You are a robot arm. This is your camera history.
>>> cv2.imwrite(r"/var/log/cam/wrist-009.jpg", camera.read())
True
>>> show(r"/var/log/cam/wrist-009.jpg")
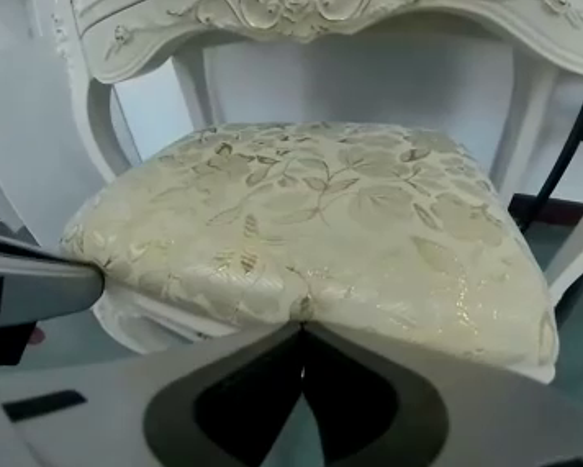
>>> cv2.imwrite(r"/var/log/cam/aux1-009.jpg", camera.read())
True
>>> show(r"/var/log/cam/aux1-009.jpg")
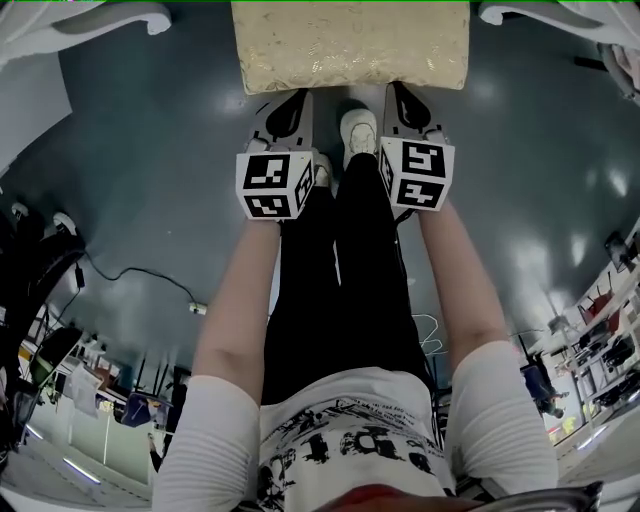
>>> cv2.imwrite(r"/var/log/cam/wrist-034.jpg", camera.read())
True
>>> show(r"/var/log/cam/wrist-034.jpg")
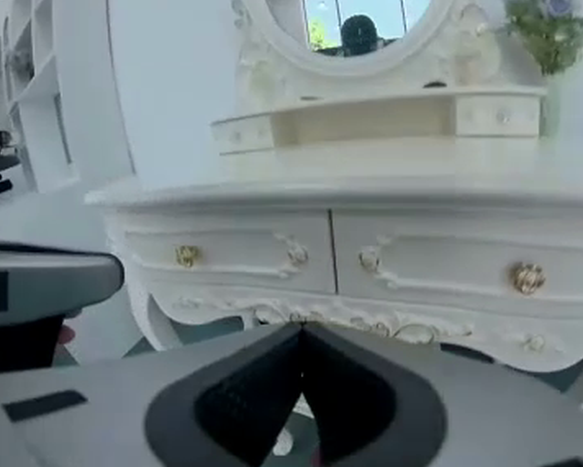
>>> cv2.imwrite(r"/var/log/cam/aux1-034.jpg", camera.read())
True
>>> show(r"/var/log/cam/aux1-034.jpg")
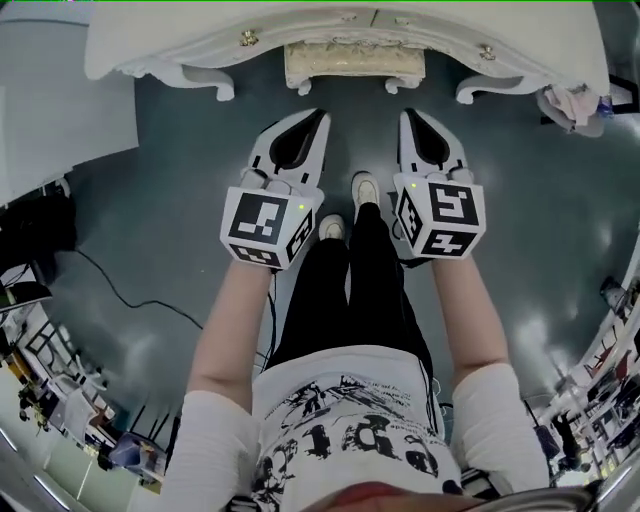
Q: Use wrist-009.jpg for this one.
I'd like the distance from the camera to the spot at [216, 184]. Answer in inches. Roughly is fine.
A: 6
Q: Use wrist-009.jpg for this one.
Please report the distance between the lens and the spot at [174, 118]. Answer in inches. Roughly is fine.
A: 33
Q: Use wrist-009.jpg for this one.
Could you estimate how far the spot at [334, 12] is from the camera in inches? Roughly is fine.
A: 7
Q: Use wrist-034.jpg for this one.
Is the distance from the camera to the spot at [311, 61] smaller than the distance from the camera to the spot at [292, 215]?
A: No.
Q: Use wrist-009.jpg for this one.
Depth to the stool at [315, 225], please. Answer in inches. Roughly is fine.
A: 5
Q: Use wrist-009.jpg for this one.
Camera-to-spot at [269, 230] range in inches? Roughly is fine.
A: 5
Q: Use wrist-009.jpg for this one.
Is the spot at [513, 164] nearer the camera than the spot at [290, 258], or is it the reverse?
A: spot at [290, 258]
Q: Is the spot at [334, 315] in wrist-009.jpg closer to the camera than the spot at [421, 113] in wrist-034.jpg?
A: Yes.
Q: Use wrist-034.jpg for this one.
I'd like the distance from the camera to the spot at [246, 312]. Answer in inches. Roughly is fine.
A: 13
